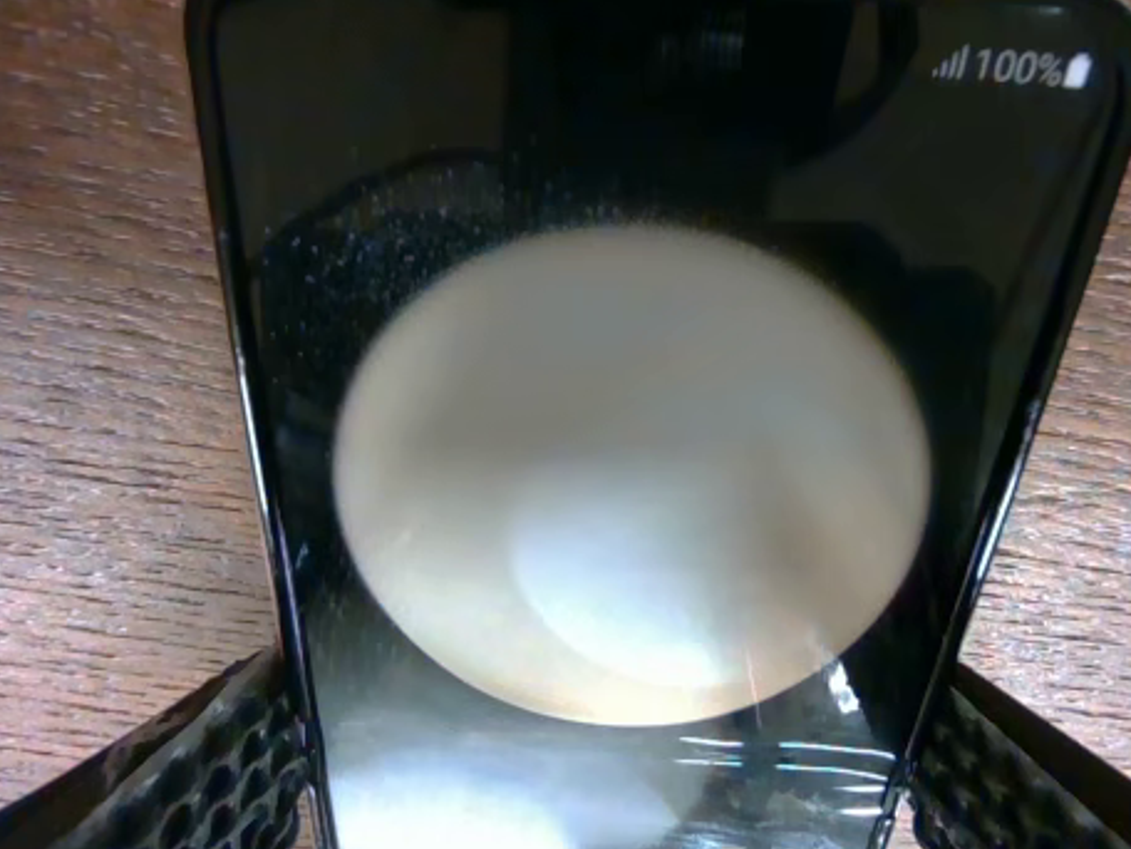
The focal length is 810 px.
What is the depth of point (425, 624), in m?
0.07
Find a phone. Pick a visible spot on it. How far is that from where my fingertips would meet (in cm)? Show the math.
Where the fingertips would meet: pixel (616, 701), depth ≈ 9.5 cm
Phone: pixel (623, 341), depth ≈ 6.3 cm
Ahead = object depth − fingertip depth = 6.3 − 9.5 = -3.2 cm
Right of the fingertips ≈ 0.1 cm
Down from the fingertips ≈ -3.9 cm
Total distance = √(ahead² + right² + down²) = √((-3.2)² + 0.1² + (-3.9)²) = 5.0 cm
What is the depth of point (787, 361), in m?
0.06
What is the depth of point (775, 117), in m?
0.06
